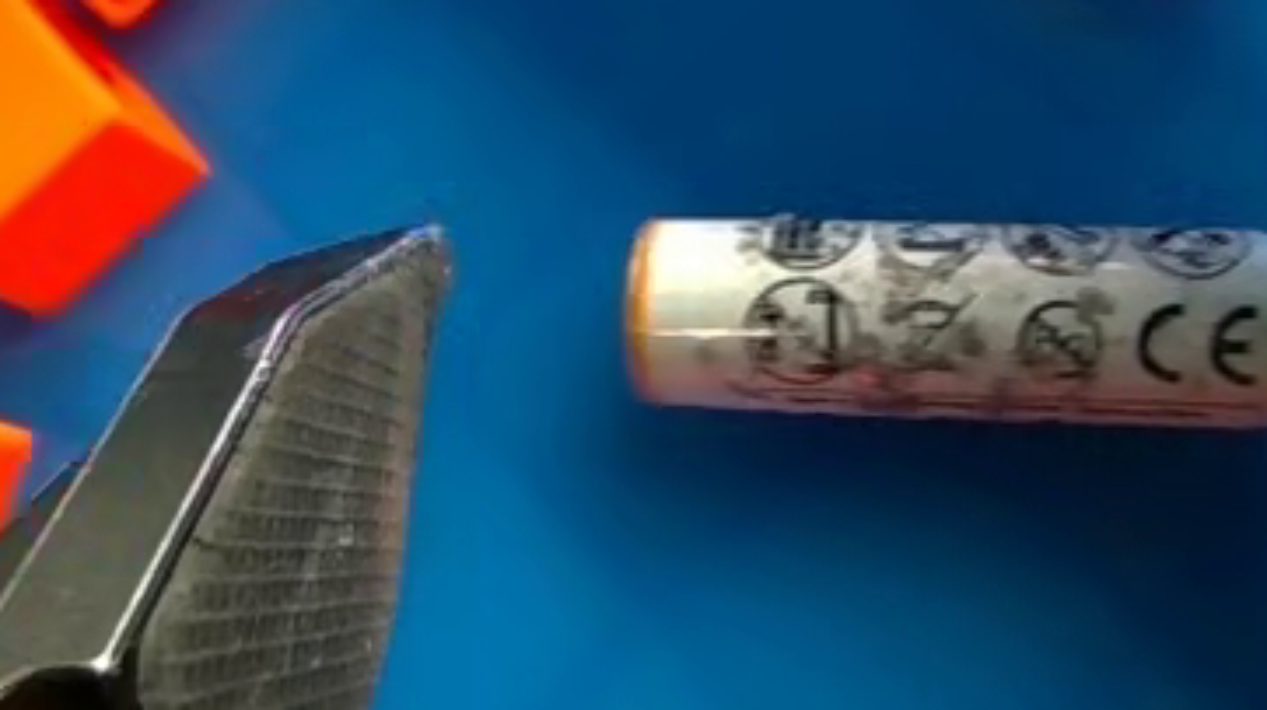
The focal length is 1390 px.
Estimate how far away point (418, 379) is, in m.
0.10
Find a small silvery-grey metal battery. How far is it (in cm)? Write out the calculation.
Pixel: (981, 316)
Endpoints: (979, 419), (984, 226)
Size in pixels = √((984 − 979)² + (419 − 226)²) = 193 px
Actual size ≈ 1.5 cm
Depth = focal length × actual size ÷ size in pixels = 1390 × 1.5 ÷ 193 = 10.8 cm
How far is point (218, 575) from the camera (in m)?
0.06
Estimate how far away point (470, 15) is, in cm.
13.9
